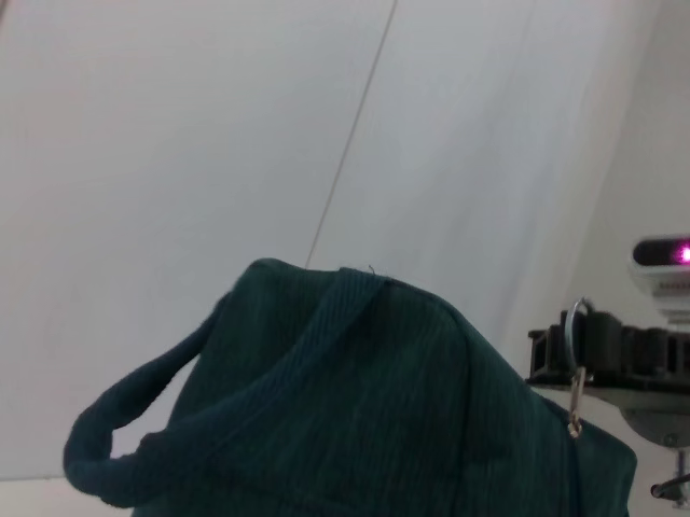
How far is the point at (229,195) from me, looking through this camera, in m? 0.570
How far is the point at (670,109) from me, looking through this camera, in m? 1.472
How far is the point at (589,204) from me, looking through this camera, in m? 1.452
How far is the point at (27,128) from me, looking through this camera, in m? 0.417
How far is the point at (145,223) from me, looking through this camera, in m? 0.508
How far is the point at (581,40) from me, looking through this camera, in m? 1.155
